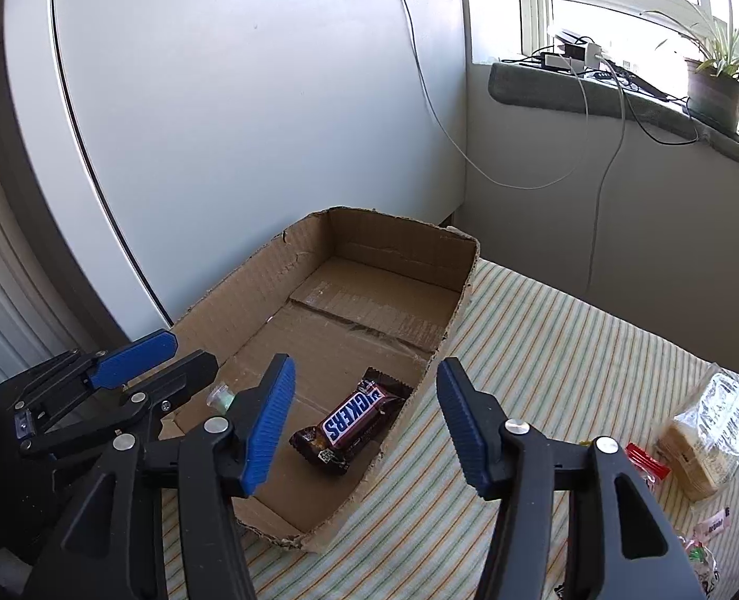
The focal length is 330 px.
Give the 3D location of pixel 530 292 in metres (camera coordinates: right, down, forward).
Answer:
(0.157, -0.006, 0.290)

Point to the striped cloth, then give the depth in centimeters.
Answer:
[546, 348], 24.3 centimeters

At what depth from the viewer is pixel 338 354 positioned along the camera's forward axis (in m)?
0.257

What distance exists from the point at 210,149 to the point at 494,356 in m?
0.289

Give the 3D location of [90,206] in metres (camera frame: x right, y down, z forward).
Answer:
(-0.197, -0.062, 0.159)

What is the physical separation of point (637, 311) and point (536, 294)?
1.500 ft

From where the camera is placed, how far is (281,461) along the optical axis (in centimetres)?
19.2

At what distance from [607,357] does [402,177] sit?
37.2 cm

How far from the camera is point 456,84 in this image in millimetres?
479

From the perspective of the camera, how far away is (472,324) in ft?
0.899

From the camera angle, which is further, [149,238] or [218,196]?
[218,196]

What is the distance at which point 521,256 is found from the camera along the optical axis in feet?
2.148

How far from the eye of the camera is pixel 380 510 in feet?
0.555

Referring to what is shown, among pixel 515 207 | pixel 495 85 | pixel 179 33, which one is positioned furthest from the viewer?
pixel 515 207

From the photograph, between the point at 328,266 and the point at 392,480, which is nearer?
the point at 392,480

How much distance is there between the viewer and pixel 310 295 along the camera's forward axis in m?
0.306

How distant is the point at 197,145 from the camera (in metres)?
0.214

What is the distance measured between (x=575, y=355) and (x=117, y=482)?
0.964 feet
